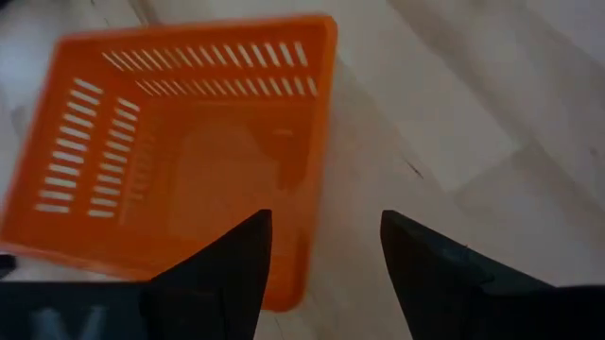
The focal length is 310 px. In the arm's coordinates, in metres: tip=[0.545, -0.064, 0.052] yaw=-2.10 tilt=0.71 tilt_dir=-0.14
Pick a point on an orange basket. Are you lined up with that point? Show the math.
Orange basket: at (175, 145)
Where the gripper would land if it went straight down: (355, 238)
Gap right in the picture ~ -0.111 m
Gap up in the picture ~ 0.060 m
Picture right, in the arm's axes = (cos(yaw), sin(yaw)) = (cos(-2.10), sin(-2.10)) = (-0.505, -0.863)
Picture up, in the arm's axes = (-sin(yaw), cos(yaw)) = (0.863, -0.505)
Move = gap right * picture right + gap up * picture up = -0.111 * (-0.505, -0.863) + 0.060 * (0.863, -0.505) = (0.108, 0.065) m
Target = tip + move = (0.545, -0.064) + (0.108, 0.065) = (0.653, 0.001) m
Length of the move = sqrt(0.108**2 + 0.065**2) = 0.126 m
Lined up (within 0.02 m)? 0.126 >= 0.02, so no
